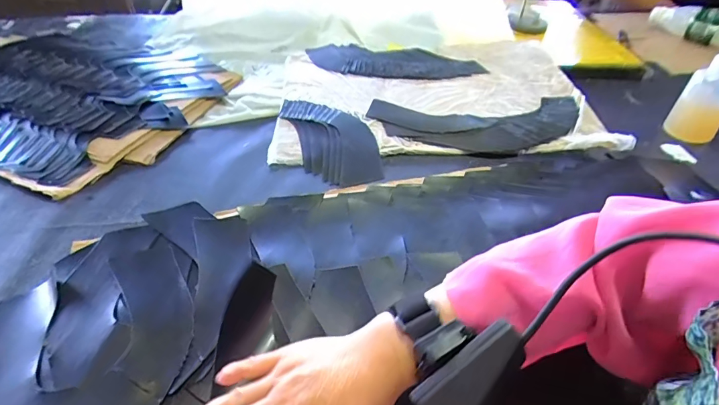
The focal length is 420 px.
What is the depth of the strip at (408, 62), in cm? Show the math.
Edges: (308, 58), (484, 68)
Actual size ≈ 31.8 cm
Apparent size = √((484 - 308)² + (68 - 58)²) = 176 px
Depth = focal length · actual size / apparent size = 420 · 31.8 / 176 = 75.9 cm
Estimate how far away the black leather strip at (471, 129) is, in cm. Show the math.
Edges: (365, 116), (579, 112)
Actual size ≈ 30.9 cm
Apparent size = √((579 - 365)² + (116 - 112)²) = 214 px
Depth = focal length · actual size / apparent size = 420 · 30.9 / 214 = 60.6 cm
